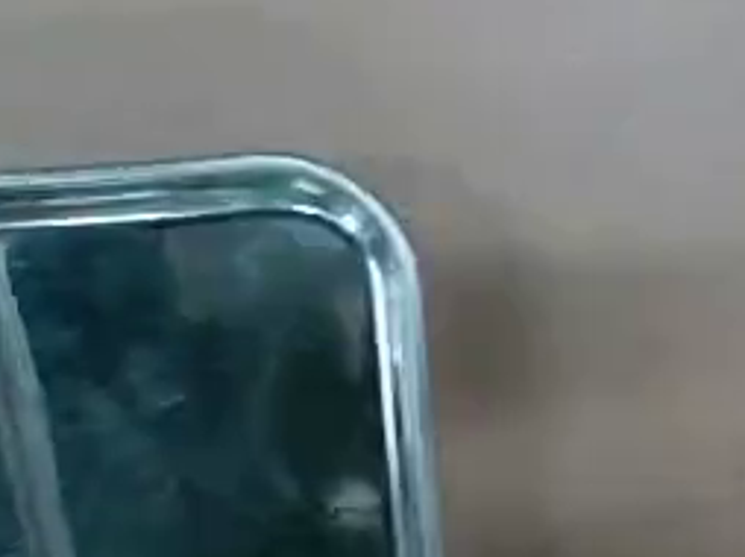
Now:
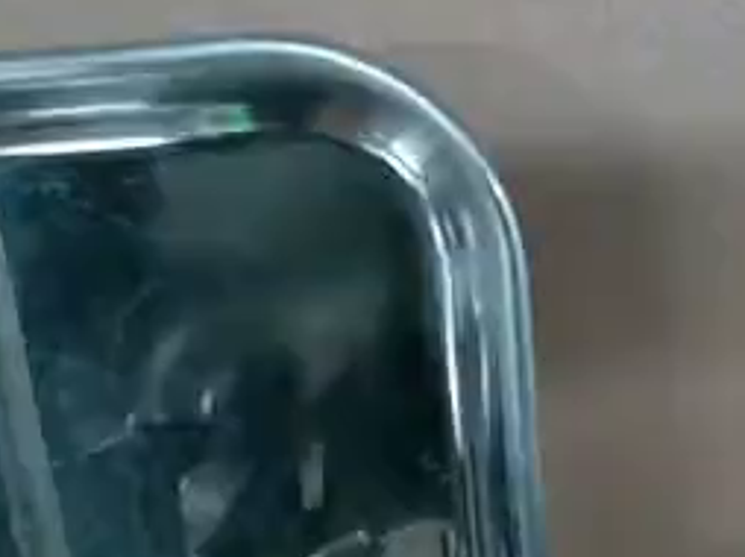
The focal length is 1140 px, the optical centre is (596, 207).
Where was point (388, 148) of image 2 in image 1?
[340, 217]
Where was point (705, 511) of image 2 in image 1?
[539, 451]
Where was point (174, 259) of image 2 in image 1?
[204, 285]
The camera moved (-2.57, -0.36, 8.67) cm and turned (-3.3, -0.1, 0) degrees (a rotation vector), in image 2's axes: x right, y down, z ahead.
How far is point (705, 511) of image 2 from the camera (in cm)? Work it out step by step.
Same point in image 1: (539, 451)
Lens distortion: small
With the camera's turn undone = (539, 451) rotated by (3.3, 0.1, 0) degrees = (542, 383)
Shift in x = 542 − 705 = -163 px
Pixels from centre = 542 − 596 = -54 px
Depth = (focal length × move right − pixels from centre × move ahead) / shift = (1140 × (-2.57) − (-54) × 8.67) / (-163) = (-2929.8 − (-468.18)) / (-163) = -2461.62 / (-163) = 15.1 cm
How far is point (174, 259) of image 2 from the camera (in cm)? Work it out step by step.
Same point in image 1: (204, 285)
Lens distortion: small
With the camera's turn undone = (204, 285) rotated by (3.3, 0.1, 0) degrees = (207, 219)
Shift in y = 219 − 259 = -40 px
Pixels from centre = 219 − 207 = 12 px
Depth = (focal length × move down − pixels from centre × move ahead) / shift = (1140 × (-0.36) − 12 × 8.67) / (-40) = (-410.4 − 104.04) / (-40) = -514.44 / (-40) = 12.9 cm
